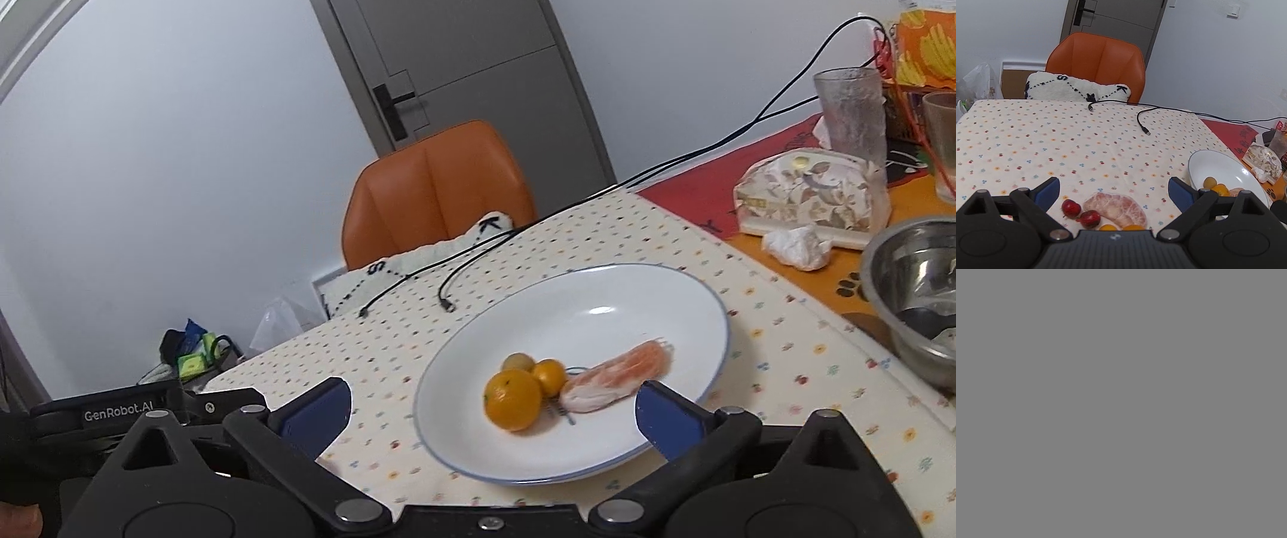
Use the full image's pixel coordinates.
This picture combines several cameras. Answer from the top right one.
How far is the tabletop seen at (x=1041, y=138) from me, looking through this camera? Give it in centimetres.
33 cm.

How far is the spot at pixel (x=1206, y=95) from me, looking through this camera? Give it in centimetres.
114 cm.

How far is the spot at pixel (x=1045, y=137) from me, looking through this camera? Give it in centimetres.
34 cm.

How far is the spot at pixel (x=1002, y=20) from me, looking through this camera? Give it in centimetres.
108 cm.

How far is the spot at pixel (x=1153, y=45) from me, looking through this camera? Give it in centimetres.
168 cm.

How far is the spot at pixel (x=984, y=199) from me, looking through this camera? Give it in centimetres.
7 cm.

